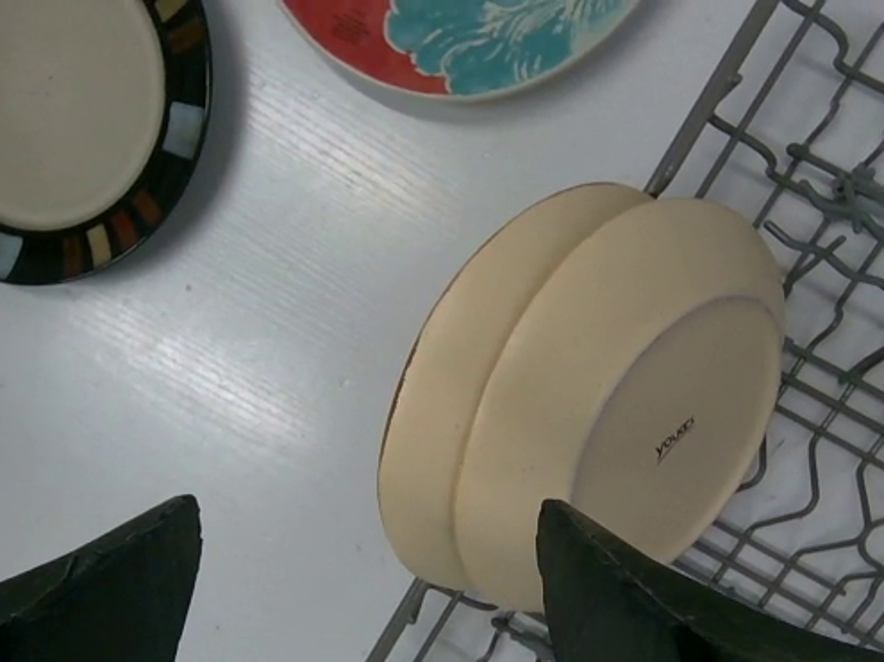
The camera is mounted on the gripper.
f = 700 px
1. Is the plate at (29, 132) found to the left or right of the dish rack at (831, 539) in this wrist-cam image?
left
2. Ignoring horizontal offset, is the dish rack at (831, 539) down or up from the plate at (29, 132) in the frame?
down
